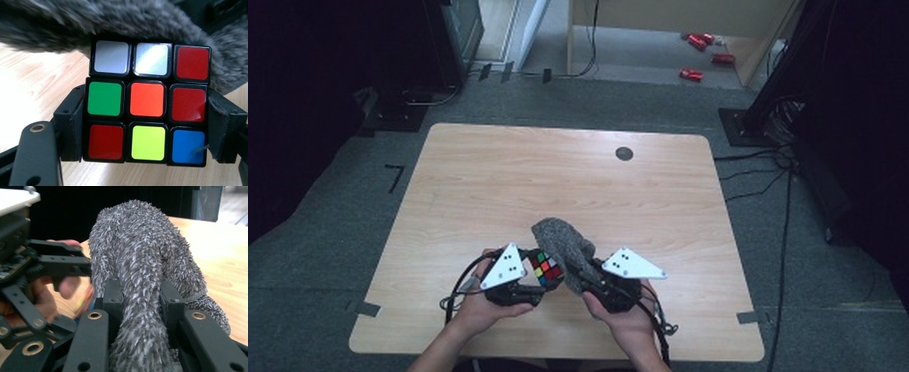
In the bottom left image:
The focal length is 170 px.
What's the distance from my viewpoint to the fuzzy grey cloth at (141, 259)? -> around 9.1 cm
How far away does the spot at pixel (236, 290) sit from the point where this was shot? -> around 27.1 cm
Please estimate how far the spot at pixel (76, 263) lies from the fuzzy grey cloth at (141, 259). -> around 8.9 cm
Less than 20 cm from the camera: is that where the spot at pixel (136, 267) is? Answer yes or no. -> yes
The spot at pixel (211, 302) is how far from the camera? -> around 12.3 cm
How long would a straight line from the spot at pixel (211, 302) to the spot at pixel (226, 216) be? -> around 237.5 cm
Work out which of the spot at pixel (76, 263) and the spot at pixel (219, 333) is closer to the camera. -> the spot at pixel (219, 333)
Need depth of the spot at pixel (49, 301) from the camera. -> around 18.7 cm
